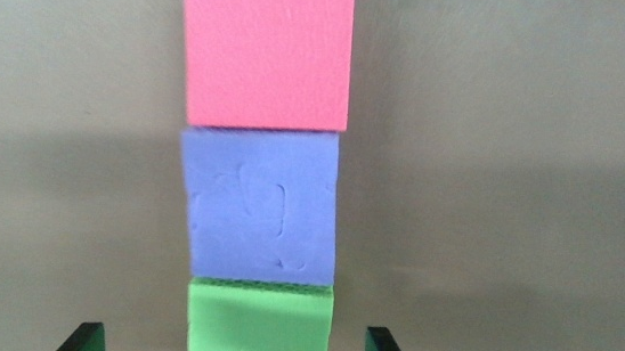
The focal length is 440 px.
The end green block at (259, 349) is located 2 cm from the end effector's fingertips.
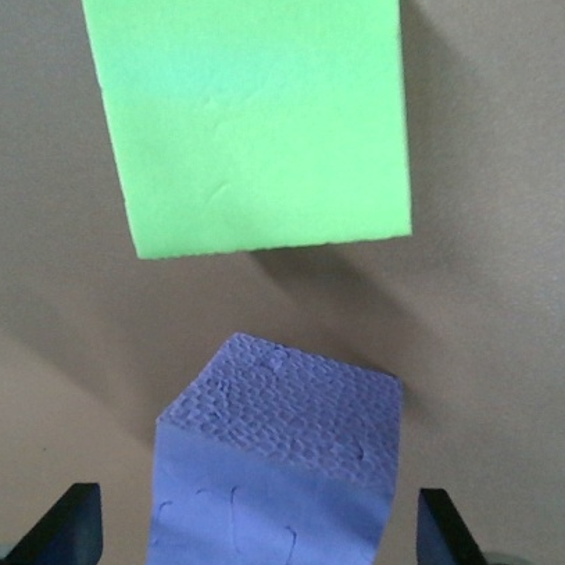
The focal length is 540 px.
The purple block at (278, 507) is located 4 cm from the end effector's fingertips.
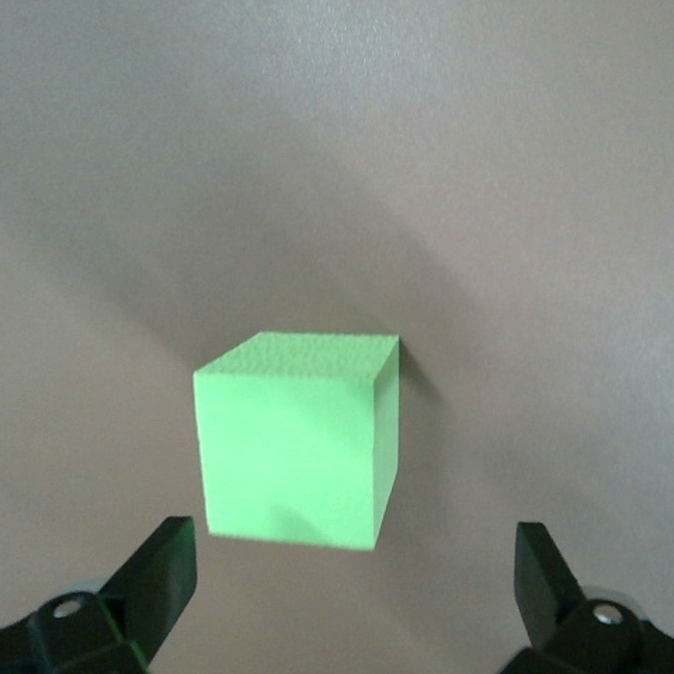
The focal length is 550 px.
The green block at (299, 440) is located 4 cm from the end effector's fingertips.
